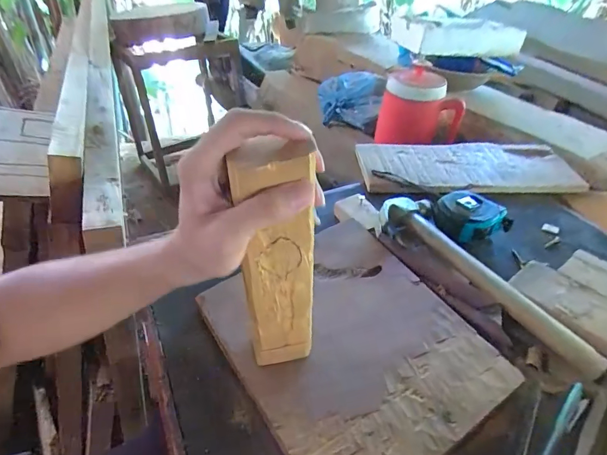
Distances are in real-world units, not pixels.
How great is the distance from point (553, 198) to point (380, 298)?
0.39m

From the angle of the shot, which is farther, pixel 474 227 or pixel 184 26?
pixel 184 26

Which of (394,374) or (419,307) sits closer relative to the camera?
(394,374)

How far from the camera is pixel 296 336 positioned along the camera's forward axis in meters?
0.35

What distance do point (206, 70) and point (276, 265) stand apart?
5.769ft

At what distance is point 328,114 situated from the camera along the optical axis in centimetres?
120.9

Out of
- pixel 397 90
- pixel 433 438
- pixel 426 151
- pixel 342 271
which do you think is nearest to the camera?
pixel 433 438

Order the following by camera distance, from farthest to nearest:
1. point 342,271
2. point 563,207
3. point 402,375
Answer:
point 563,207, point 342,271, point 402,375

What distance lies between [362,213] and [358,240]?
7.4 cm

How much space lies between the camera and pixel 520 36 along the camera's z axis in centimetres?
110.2

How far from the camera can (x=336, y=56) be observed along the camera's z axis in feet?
4.69

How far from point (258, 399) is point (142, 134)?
88.15 inches

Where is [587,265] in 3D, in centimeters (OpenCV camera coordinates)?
(33.8, 4.5, 48.2)

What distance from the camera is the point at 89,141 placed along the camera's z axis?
0.50 m

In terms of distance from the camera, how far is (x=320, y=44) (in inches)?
58.62

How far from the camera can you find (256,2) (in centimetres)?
180.9

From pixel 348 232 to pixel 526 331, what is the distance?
220 mm

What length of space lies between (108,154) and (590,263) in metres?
0.61

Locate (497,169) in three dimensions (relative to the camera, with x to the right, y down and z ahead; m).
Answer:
(0.329, -0.099, 0.682)

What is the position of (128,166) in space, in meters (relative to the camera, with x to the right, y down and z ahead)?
(-0.954, -0.334, 2.088)

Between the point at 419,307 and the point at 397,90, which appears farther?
the point at 397,90

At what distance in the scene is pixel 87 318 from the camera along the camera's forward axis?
11.99 inches

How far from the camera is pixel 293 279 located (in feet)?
0.98
